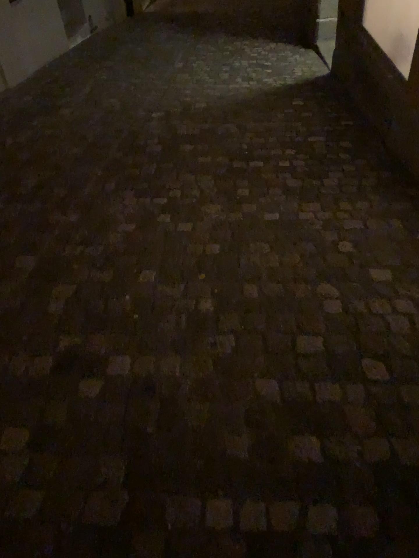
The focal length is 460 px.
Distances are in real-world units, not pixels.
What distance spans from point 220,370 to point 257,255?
702 mm

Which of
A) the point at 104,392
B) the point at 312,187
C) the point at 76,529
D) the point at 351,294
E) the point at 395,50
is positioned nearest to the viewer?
the point at 76,529

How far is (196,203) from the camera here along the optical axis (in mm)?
2570

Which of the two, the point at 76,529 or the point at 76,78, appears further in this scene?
the point at 76,78

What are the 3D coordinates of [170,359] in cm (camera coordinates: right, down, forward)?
(-13, 30, 163)

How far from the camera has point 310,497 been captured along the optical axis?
1204 millimetres

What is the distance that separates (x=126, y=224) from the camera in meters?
2.43

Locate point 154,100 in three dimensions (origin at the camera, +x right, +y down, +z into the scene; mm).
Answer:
(-481, -1553, 4172)

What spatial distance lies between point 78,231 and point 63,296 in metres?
0.53

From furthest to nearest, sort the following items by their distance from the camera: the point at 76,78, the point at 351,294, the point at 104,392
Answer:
the point at 76,78
the point at 351,294
the point at 104,392

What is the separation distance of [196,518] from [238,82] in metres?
4.19

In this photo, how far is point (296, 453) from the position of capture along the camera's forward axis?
132 cm

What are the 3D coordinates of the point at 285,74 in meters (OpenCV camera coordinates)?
(0.79, -2.04, 4.76)

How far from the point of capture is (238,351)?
5.42 ft

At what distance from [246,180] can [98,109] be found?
193 centimetres

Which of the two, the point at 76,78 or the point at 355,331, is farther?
the point at 76,78

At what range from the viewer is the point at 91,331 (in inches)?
70.1

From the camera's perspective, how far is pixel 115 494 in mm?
1245

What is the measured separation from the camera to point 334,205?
245cm

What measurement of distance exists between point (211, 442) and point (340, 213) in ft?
4.77

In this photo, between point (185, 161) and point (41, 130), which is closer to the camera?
point (185, 161)

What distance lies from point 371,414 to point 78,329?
3.57 ft

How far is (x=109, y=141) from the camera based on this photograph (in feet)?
11.1
